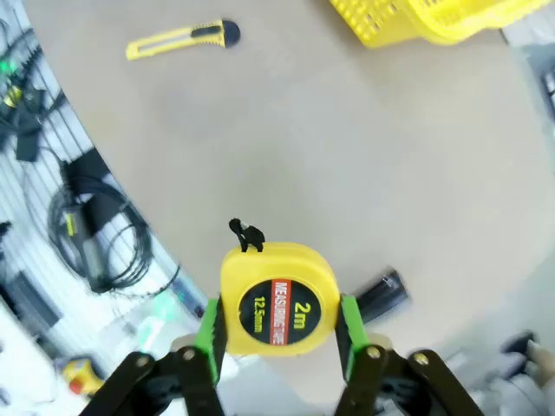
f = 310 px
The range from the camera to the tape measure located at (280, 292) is 0.128 meters.
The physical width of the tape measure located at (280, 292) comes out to 0.051 meters.
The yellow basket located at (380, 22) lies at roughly 0.244 meters from the camera.
